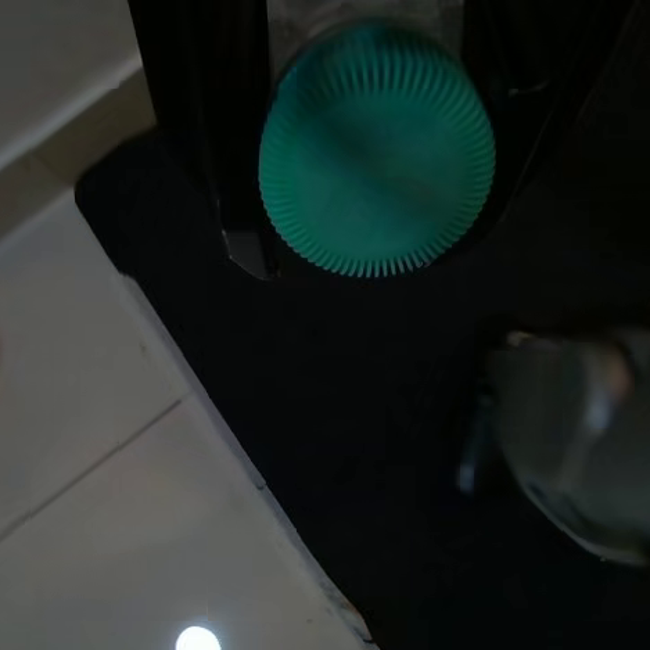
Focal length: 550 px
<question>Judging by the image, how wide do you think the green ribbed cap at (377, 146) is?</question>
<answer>3.0 cm</answer>
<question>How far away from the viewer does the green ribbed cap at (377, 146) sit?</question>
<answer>6.8 cm</answer>
